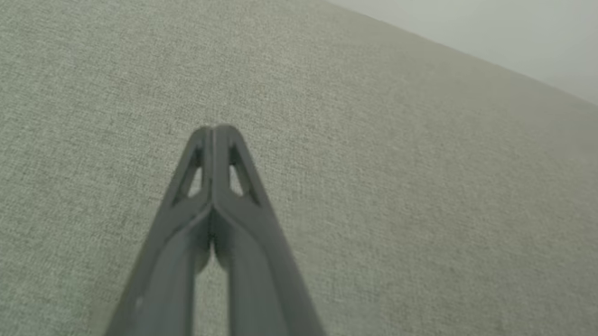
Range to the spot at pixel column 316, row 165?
9.5 in.
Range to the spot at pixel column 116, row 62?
8.8 in.
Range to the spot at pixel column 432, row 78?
15.1 in.
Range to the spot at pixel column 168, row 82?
9.1 in.
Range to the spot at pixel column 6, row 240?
5.7 in.
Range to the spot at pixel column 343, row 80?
12.3 in.
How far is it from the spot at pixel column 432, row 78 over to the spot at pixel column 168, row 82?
9.4 in.
